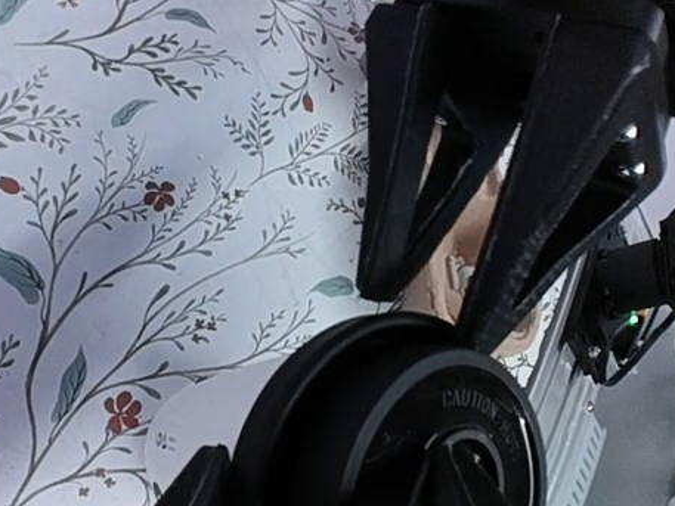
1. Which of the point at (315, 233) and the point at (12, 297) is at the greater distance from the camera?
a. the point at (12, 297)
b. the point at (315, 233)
b
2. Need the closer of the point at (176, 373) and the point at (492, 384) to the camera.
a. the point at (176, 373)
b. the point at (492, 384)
b
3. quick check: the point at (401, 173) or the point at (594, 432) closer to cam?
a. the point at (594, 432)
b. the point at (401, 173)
b
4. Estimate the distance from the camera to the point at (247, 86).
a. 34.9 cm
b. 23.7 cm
b
